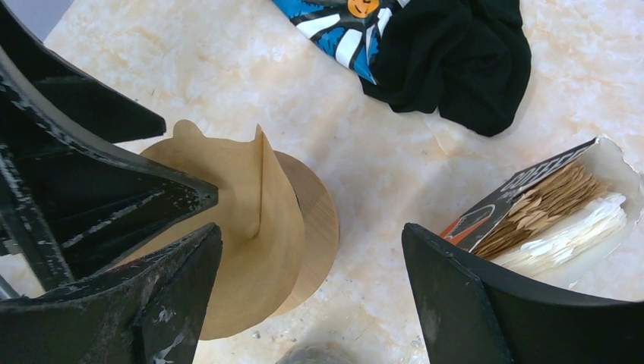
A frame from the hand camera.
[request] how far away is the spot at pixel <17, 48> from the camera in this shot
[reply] 16.9 cm.
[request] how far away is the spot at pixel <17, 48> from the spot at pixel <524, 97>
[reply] 42.1 cm.
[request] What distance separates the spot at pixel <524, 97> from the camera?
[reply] 35.3 cm.
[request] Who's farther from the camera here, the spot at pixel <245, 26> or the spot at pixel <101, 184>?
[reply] The spot at pixel <245, 26>.
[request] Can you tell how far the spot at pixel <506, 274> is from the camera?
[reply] 8.8 cm.
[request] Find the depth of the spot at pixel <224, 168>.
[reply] 17.2 cm.
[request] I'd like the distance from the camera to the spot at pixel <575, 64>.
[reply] 35.0 cm.
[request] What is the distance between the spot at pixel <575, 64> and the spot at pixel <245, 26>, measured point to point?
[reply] 38.9 cm.
